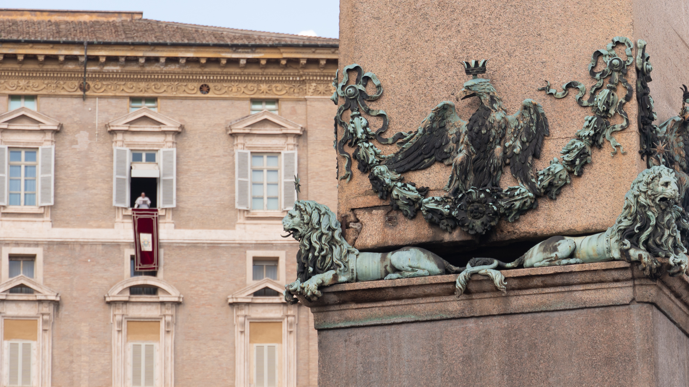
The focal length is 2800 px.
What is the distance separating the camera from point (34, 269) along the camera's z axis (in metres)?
72.2

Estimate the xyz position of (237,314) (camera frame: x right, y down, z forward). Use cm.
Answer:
(-278, 313, 7250)

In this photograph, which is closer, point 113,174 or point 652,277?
point 652,277

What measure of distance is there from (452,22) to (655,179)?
2020mm

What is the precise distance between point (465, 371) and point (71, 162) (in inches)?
2453

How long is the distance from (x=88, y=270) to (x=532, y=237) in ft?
196

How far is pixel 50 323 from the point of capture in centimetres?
7119

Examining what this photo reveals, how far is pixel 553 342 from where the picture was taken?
12.3m

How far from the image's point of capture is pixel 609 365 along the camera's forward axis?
12062 millimetres

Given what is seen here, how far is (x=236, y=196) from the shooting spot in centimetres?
7437

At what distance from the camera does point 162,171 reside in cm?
7400

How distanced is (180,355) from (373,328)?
59.0m

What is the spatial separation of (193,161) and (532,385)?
62.8 m

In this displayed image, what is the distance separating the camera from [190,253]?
73.4 metres

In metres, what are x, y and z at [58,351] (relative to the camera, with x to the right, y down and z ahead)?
(-7.24, 4.01, 70.87)

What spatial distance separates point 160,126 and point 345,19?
198 ft

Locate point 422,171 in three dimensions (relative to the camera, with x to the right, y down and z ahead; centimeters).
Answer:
(38, -11, 1348)

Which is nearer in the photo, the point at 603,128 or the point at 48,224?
the point at 603,128

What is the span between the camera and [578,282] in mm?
12281

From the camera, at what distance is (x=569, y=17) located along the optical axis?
13.4m

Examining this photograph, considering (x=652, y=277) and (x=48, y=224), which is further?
(x=48, y=224)
